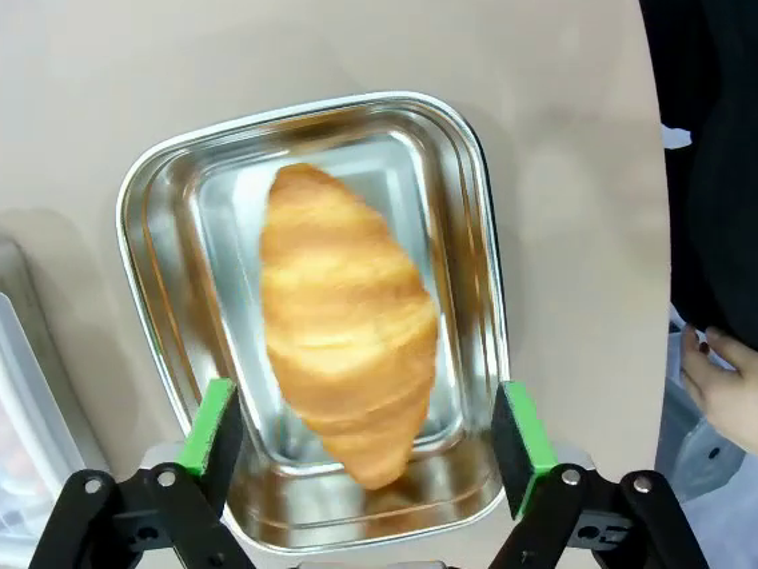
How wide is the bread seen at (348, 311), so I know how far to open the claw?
about 2.6 in
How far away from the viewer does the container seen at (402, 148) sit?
about 7.9 in
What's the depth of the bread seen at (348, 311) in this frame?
about 6.8 in
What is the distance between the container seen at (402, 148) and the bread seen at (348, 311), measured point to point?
about 2.9 in
